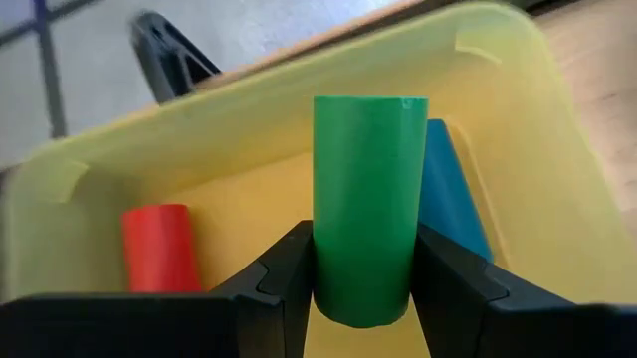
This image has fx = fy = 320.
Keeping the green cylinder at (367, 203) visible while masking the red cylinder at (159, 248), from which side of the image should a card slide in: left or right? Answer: left
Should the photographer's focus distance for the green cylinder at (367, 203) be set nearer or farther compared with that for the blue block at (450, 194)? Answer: nearer
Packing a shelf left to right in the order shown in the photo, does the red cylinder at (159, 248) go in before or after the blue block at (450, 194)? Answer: before
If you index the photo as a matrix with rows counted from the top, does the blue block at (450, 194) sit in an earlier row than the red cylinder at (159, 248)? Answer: yes
